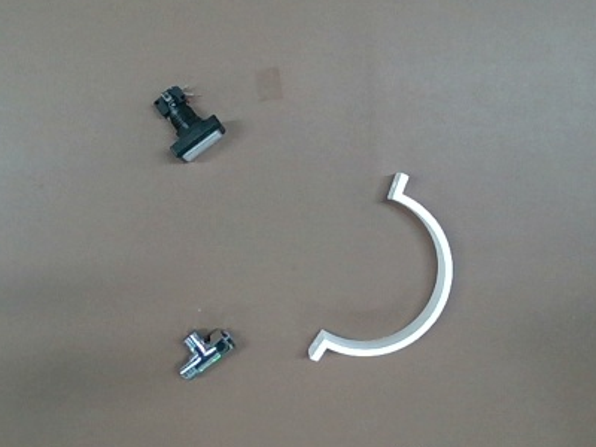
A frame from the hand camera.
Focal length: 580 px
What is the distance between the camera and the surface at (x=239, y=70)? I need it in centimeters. 54.5 cm
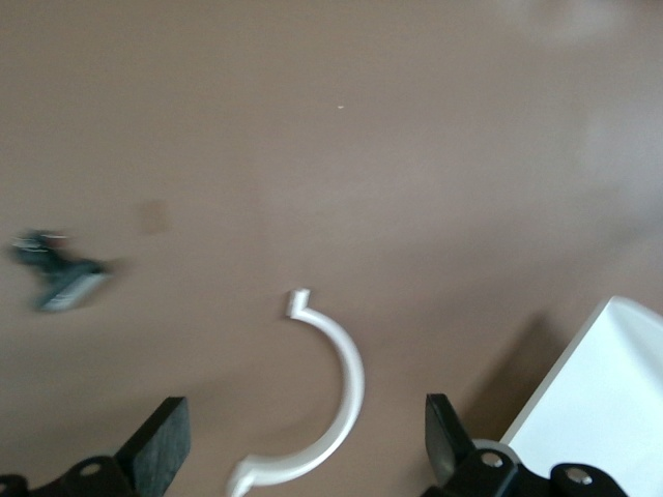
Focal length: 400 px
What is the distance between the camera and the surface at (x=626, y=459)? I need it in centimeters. 49.2 cm
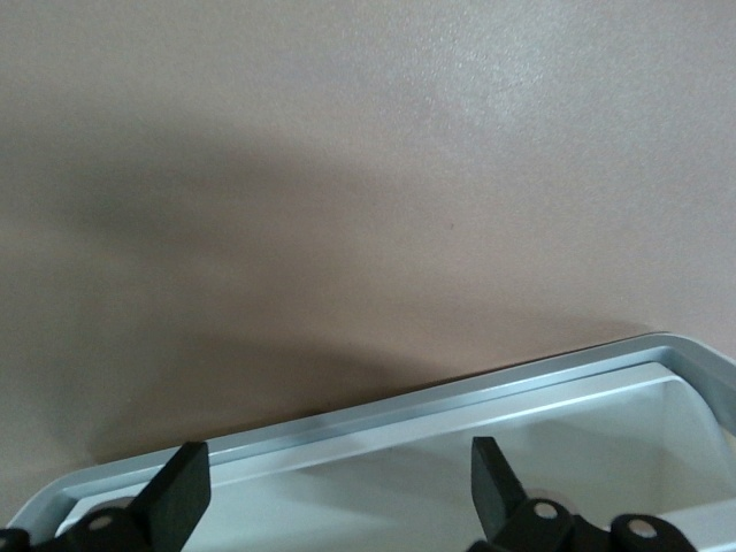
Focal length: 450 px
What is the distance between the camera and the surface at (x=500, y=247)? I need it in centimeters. 17.4 cm
